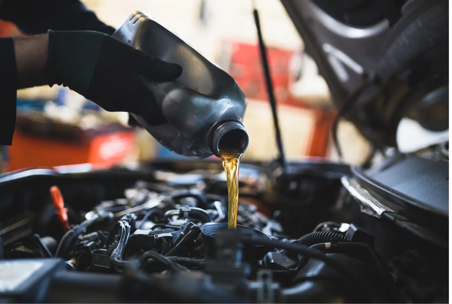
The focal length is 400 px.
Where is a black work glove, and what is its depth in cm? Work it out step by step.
Location: (107, 72)
Opposite edges: (48, 47), (165, 120)
Apparent span = sqrt((165 - 48)^2 + (120 - 47)^2) = 138 px
Actual span: about 21.1 cm
Depth = focal length * actual span / apparent span = 400 * 21.1 / 138 = 61.2 cm
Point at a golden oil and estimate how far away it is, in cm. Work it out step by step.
Location: (231, 185)
Opposite edges: (231, 153), (233, 228)
Apparent span = sqrt((233 - 231)^2 + (228 - 153)^2) = 75 px
Actual span: about 12.8 cm
Depth = focal length * actual span / apparent span = 400 * 12.8 / 75 = 68.3 cm
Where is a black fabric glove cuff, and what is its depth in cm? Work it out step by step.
Location: (73, 57)
Opposite edges: (63, 85), (83, 30)
Apparent span = sqrt((83 - 63)^2 + (85 - 30)^2) = 59 px
Actual span: about 8.7 cm
Depth = focal length * actual span / apparent span = 400 * 8.7 / 59 = 59.0 cm
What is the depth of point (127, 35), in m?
0.707
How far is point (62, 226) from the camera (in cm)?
77.5
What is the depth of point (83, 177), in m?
0.943
